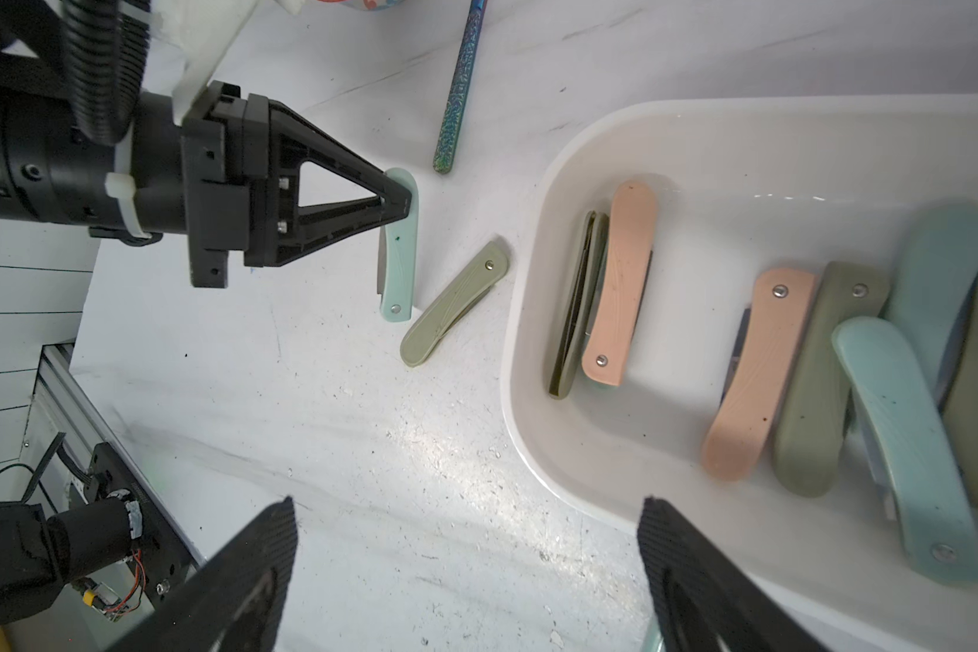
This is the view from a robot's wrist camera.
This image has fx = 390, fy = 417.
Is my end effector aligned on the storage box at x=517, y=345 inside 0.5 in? no
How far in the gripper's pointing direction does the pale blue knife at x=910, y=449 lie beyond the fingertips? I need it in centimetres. 5.5 cm
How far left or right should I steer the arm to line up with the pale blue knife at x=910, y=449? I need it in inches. 7.0 in right
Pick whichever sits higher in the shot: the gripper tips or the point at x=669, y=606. the gripper tips
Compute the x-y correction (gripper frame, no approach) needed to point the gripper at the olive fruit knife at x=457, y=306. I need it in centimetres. 0.8 cm left and 3.2 cm down
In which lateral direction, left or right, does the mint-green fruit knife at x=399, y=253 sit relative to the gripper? left
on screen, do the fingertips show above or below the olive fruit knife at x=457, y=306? below
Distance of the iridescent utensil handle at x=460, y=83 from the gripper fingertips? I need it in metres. 0.263 m
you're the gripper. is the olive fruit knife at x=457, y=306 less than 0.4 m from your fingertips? yes
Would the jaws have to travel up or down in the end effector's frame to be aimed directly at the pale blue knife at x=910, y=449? down
